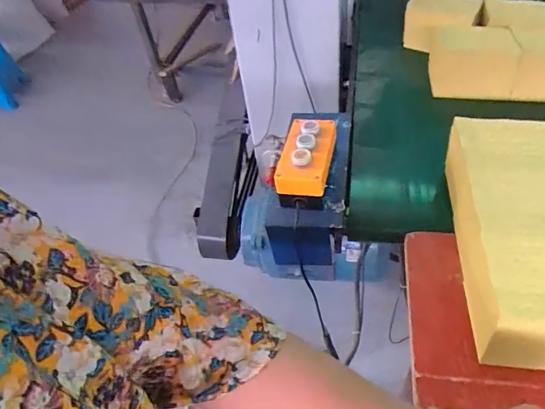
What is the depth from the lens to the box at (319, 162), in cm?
66.0
